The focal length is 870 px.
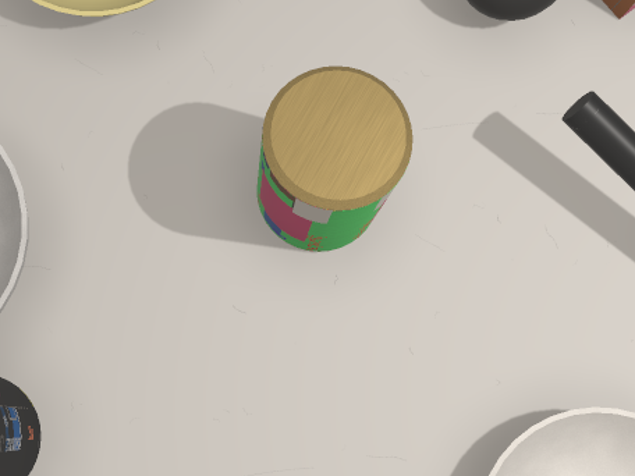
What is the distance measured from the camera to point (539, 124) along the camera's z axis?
557 millimetres

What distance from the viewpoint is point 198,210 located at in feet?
1.723

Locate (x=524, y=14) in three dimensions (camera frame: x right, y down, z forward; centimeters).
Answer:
(12.2, -13.3, 53.5)

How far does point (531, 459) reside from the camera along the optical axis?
0.501 metres

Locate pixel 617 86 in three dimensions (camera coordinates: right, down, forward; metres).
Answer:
(0.188, -0.095, 0.568)

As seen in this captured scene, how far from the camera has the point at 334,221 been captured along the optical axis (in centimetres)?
44.7

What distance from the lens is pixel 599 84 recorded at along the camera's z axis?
56.7cm

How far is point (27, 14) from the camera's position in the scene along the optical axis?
1.776 ft

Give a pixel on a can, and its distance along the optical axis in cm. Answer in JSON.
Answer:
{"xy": [330, 156], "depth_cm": 42.5}

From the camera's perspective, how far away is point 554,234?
1.782 feet

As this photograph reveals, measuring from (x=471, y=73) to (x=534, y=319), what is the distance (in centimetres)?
15.9

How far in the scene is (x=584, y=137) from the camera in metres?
0.490
